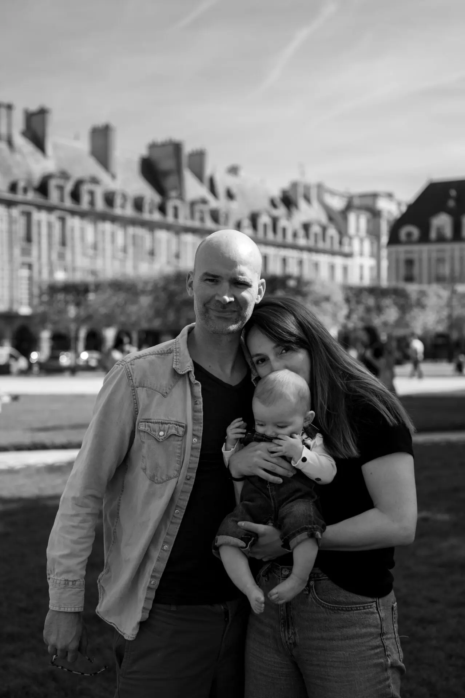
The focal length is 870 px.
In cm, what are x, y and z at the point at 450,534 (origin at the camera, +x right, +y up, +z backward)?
(180, -153, -716)

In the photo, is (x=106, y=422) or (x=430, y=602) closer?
(x=106, y=422)

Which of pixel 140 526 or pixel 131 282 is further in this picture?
pixel 131 282

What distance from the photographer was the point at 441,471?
10055mm

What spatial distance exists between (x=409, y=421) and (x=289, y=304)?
53 cm

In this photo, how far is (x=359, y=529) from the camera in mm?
2543

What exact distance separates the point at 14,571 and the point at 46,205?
163 feet

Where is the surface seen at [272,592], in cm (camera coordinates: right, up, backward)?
(11, -70, -248)

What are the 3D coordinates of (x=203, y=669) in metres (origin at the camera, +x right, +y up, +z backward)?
(-0.09, -1.01, -2.74)

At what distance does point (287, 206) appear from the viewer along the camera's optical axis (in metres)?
78.8

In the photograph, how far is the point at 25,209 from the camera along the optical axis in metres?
52.8

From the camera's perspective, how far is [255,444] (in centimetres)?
258

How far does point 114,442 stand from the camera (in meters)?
2.73

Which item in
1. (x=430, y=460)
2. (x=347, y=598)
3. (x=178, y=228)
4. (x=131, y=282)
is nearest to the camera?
(x=347, y=598)

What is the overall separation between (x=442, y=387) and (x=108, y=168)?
138 feet

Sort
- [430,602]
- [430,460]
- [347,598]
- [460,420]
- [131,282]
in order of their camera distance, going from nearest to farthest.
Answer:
[347,598], [430,602], [430,460], [460,420], [131,282]

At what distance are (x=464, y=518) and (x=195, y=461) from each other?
5559mm

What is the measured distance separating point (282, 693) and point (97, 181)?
190 ft

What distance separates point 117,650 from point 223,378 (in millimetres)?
945

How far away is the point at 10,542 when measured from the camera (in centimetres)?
691

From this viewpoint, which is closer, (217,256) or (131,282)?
(217,256)

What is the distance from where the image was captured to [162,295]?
4525cm

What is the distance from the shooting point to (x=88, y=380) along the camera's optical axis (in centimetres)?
3294
